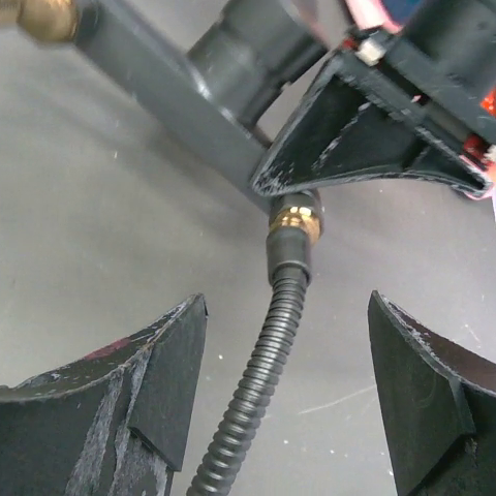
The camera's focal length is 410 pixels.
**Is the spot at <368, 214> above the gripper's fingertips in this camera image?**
Yes.

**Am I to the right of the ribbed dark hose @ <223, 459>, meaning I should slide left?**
yes

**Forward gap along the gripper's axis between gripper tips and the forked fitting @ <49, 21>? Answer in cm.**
Close to 10.3 centimetres.

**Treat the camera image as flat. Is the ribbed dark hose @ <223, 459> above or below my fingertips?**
In the camera image, the ribbed dark hose @ <223, 459> is below the fingertips.

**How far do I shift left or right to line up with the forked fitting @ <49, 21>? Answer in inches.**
Approximately 4.0 inches left.

